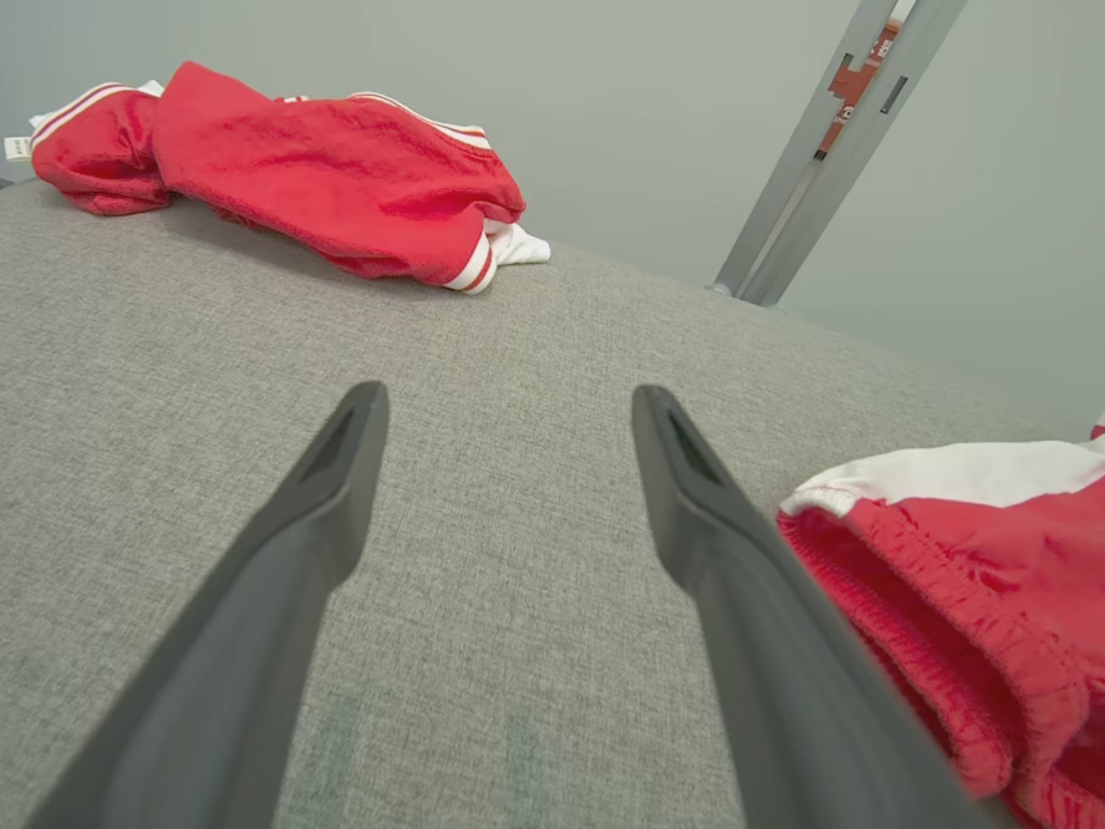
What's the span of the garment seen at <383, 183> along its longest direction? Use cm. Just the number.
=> 22.0
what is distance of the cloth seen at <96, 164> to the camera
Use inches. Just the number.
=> 12.0
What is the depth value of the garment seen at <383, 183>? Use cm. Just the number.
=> 33.1
